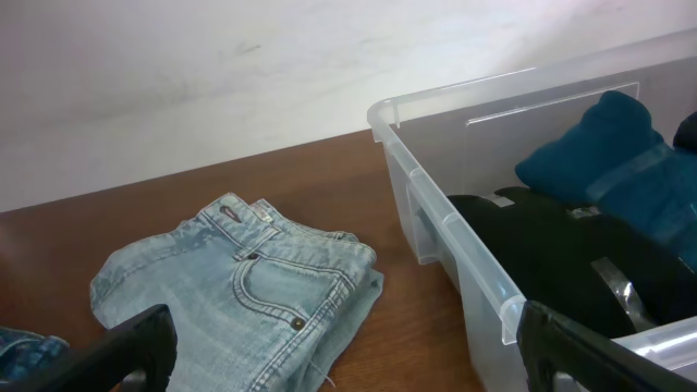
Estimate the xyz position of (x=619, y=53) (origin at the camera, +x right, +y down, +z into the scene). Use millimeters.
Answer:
(269, -144, 350)

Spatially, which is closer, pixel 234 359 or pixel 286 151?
pixel 234 359

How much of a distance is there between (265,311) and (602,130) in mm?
329

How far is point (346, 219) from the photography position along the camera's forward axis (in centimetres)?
42.2

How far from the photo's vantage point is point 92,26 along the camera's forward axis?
0.497 m

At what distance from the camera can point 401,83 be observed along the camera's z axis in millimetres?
606

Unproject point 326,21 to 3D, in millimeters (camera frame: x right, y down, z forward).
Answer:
(-37, -269, 539)

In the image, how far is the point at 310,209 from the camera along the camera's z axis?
1.491ft

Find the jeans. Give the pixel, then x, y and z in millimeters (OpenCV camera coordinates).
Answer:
(279, 297), at (-55, 78, 275)

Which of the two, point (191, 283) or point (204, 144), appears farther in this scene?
point (204, 144)

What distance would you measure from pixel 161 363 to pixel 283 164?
0.500 m

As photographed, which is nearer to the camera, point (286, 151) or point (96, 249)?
point (96, 249)

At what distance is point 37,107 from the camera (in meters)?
0.537

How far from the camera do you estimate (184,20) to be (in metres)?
0.510

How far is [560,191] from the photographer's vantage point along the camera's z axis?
12.48 inches

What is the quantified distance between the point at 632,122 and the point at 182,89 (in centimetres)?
58.2

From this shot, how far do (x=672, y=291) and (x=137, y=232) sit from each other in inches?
21.71

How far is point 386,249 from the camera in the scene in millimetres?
367
